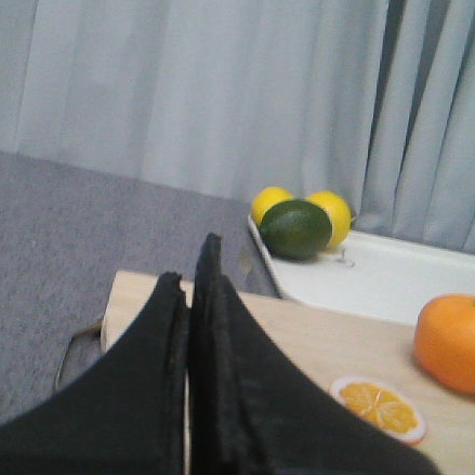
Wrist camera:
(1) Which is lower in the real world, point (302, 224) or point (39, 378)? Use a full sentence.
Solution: The one that's lower is point (39, 378).
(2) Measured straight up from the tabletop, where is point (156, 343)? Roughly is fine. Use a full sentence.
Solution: Relative to the tabletop, the height of point (156, 343) is 15 cm.
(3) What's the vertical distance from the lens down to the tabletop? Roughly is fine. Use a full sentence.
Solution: The lens's height over the tabletop is 19 cm.
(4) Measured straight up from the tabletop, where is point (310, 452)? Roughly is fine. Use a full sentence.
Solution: Point (310, 452) is 15 cm above the tabletop.
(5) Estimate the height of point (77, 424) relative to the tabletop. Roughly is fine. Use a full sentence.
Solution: Measured up from the tabletop, point (77, 424) is at 15 cm.
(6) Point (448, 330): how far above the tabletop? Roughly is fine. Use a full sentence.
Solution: Measured up from the tabletop, point (448, 330) is at 5 cm.
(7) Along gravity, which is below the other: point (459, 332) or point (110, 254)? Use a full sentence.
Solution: Of point (459, 332) and point (110, 254), point (110, 254) is lower.
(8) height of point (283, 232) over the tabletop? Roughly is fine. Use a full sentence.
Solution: Point (283, 232) is 3 cm above the tabletop.
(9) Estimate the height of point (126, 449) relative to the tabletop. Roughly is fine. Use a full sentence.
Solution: Relative to the tabletop, the height of point (126, 449) is 15 cm.
